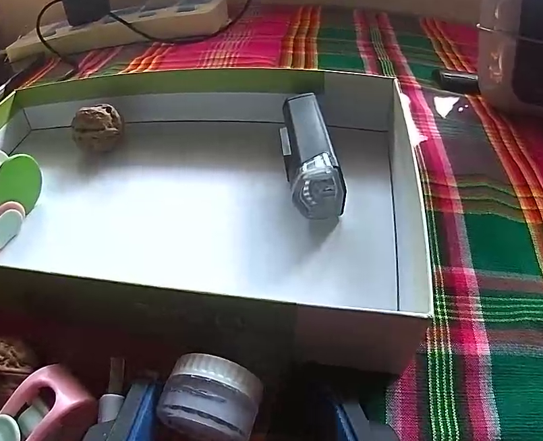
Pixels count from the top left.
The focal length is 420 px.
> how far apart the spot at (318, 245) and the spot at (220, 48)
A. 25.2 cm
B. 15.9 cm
A
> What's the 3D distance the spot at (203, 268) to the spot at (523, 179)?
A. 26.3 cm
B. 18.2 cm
B
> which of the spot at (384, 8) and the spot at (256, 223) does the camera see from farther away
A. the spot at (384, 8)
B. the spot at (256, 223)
A
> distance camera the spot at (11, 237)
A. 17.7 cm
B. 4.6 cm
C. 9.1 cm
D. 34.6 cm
A
